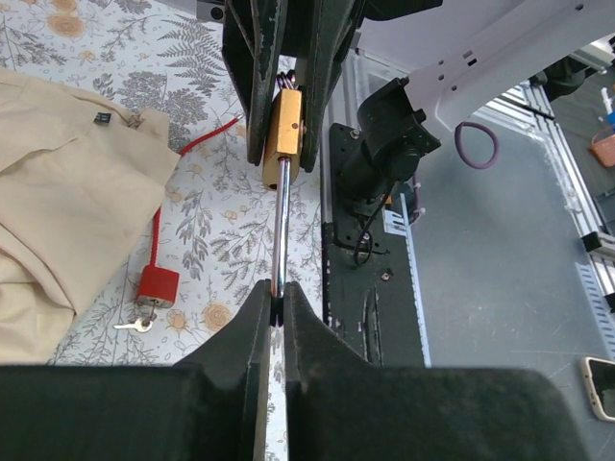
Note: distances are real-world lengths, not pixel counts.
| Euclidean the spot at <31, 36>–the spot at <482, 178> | 67.7 cm. |
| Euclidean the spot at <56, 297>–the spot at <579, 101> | 387.4 cm. |
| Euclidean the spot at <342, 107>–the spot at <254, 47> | 49.8 cm. |
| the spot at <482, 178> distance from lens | 71.0 cm. |
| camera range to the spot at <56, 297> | 30.1 cm. |
